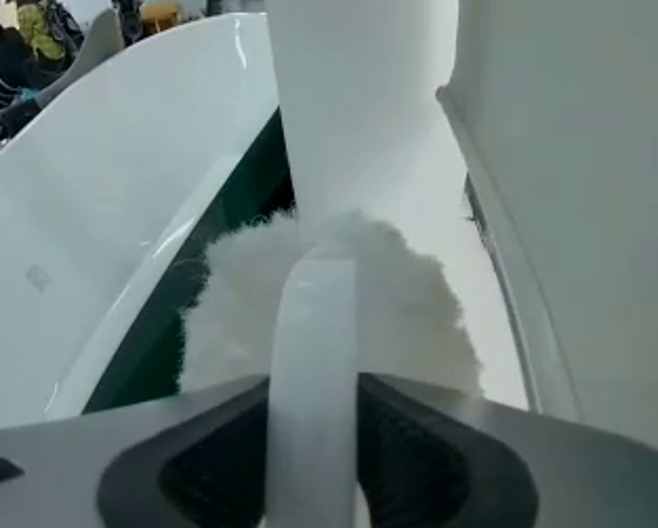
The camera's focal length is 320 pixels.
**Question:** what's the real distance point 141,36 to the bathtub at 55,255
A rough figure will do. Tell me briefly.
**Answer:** The straight-line distance between point 141,36 and the bathtub at 55,255 is 591 cm.

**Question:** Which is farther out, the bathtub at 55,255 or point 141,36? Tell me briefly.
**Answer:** Depth comparison of the bathtub at 55,255 and point 141,36: the farther is point 141,36.

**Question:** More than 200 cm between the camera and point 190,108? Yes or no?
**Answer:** No.

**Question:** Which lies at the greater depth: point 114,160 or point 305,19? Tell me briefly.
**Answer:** Between point 114,160 and point 305,19, the object deeper in the scene is point 114,160.

